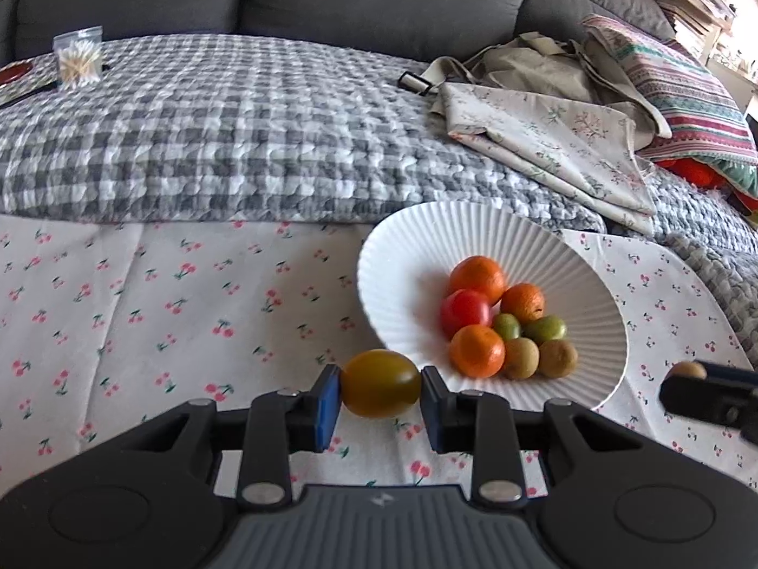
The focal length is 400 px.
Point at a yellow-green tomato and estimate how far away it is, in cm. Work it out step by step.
Pixel: (381, 381)
Edge pixels: (380, 349), (380, 417)
Size in the image = 417 − 349 = 68 px
Real size ≈ 2.5 cm
Depth = focal length × real size / size in the image = 400 × 2.5 / 68 = 14.7 cm
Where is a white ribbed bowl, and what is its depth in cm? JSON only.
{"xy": [409, 256], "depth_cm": 31.5}
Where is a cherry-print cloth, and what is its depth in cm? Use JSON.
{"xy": [84, 330], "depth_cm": 22.9}
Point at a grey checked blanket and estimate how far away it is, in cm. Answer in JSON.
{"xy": [195, 127], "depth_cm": 32.9}
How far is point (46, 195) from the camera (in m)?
0.274
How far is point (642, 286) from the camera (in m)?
0.382
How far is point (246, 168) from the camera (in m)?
0.331
